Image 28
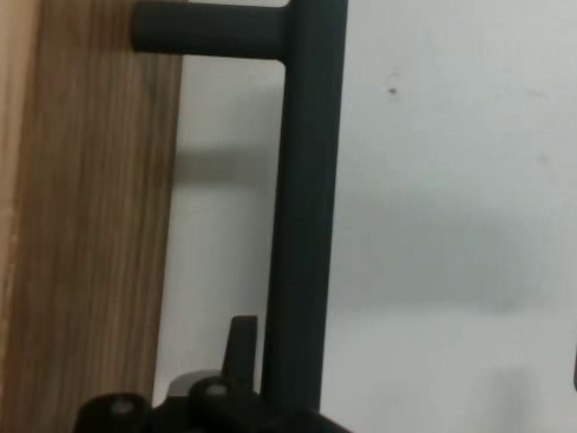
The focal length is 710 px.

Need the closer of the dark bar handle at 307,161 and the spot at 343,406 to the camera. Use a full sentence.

The dark bar handle at 307,161 and the spot at 343,406 differ in depth, and the closer of them is the dark bar handle at 307,161.

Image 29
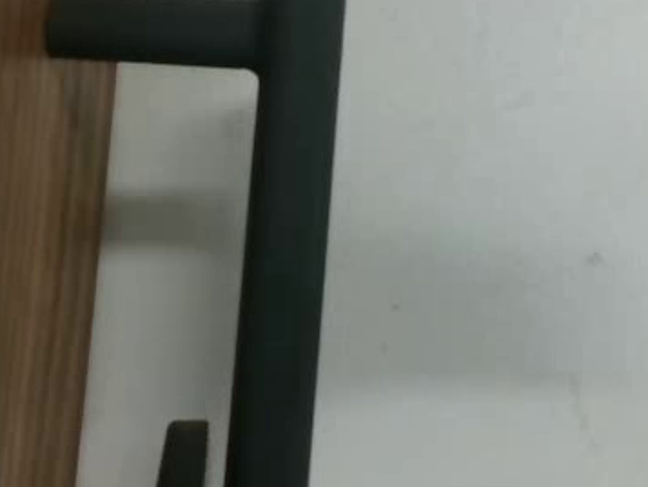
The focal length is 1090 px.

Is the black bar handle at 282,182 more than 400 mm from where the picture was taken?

no

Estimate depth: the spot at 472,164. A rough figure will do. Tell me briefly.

The spot at 472,164 sits 267 mm from the camera.

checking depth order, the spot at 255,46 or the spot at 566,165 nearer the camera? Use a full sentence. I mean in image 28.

Of the two, the spot at 255,46 and the spot at 566,165, the one nearest the camera is the spot at 255,46.

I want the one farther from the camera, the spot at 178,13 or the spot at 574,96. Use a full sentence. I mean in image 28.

Looking at the spot at 178,13 and the spot at 574,96, the one further back is the spot at 574,96.

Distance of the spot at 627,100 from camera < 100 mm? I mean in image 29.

no

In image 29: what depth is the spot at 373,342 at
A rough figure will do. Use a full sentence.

Seen from the camera, the spot at 373,342 lies at a depth of 262 mm.

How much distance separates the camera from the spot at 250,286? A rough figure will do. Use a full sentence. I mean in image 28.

The spot at 250,286 has a depth from the camera of 248 mm.

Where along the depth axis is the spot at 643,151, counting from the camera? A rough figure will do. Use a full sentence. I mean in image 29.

From where the picture was taken, the spot at 643,151 is about 265 mm away.

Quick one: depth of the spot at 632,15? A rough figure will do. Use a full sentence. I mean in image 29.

The distance between the lens and the spot at 632,15 is 270 mm.

